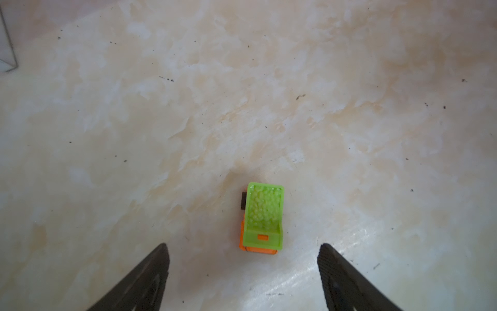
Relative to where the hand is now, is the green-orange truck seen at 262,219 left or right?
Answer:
right
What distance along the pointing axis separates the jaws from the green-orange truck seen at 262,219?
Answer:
2.4 centimetres
